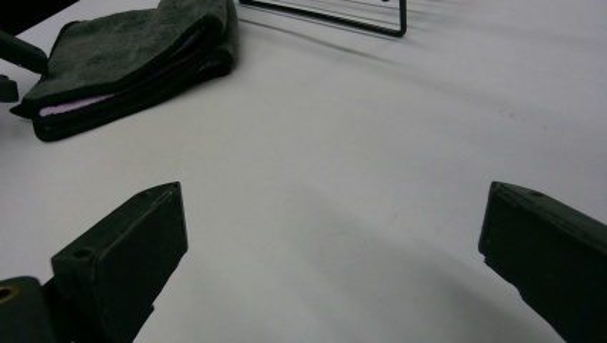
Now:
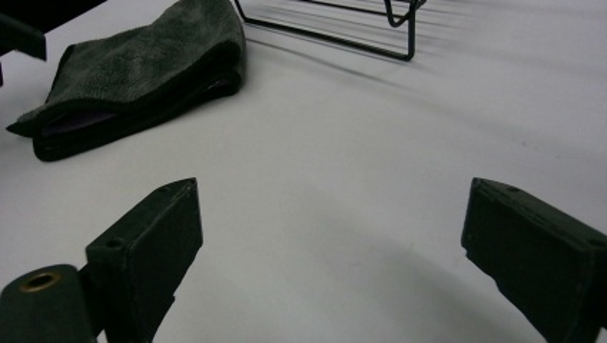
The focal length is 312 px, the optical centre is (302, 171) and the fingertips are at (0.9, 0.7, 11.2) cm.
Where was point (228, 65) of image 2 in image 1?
[214, 43]
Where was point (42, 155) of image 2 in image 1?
[42, 135]
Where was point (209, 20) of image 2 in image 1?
[201, 1]
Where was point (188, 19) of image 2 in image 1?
[183, 3]
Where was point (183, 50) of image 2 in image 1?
[175, 32]
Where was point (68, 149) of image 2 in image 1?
[67, 129]
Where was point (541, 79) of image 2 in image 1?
[534, 52]
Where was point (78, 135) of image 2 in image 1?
[75, 115]
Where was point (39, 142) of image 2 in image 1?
[38, 123]
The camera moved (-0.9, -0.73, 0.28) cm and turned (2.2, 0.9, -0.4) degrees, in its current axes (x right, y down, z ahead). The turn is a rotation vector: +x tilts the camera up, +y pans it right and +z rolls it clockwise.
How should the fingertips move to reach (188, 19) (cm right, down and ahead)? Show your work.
In image 1: (183, 3)
Lens distortion: small
Without the rotation = (183, 3) rotated by (-2.2, -0.9, 0.4) degrees = (181, 16)
Parallax in x = 181 - 188 = -7 px, too small to triangulate
Depth by eye ≈ 29.7 cm
Right of the camera ≈ -11.0 cm
Down from the camera ≈ -14.6 cm
Offset = (right, down, depth) - fingertips = (-11.0, -14.6, 29.7) - (0.9, 0.7, 11.2) = (-11.9, -15.3, 18.5) cm
Between the fingers? no
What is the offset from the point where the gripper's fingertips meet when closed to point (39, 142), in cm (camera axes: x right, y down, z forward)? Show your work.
In image 1: (38, 123)
Lens distortion: small
Without the rotation = (38, 123) rotated by (-2.2, -0.9, 0.4) degrees = (31, 133)
Parallax in y = 133 - 142 = -9 px, too small to triangulate
Depth by eye ≈ 24.9 cm
Right of the camera ≈ -21.3 cm
Down from the camera ≈ -2.3 cm
Offset = (right, down, depth) - fingertips = (-21.3, -2.3, 24.9) - (0.9, 0.7, 11.2) = (-22.2, -3.0, 13.7) cm
Between the fingers? no
